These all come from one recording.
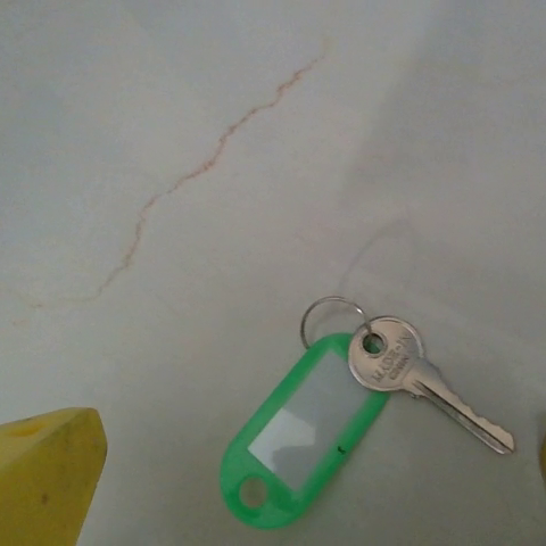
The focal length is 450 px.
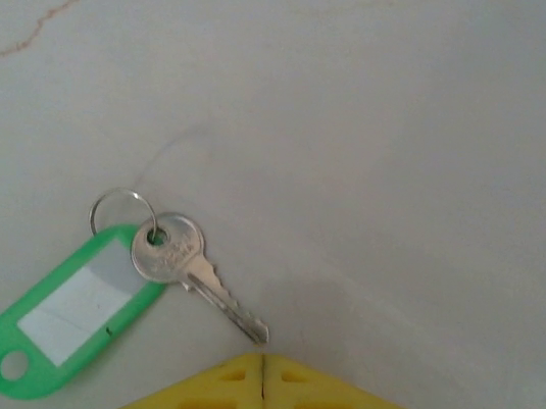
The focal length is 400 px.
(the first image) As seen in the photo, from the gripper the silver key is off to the right.
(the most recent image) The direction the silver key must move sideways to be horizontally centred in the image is right.
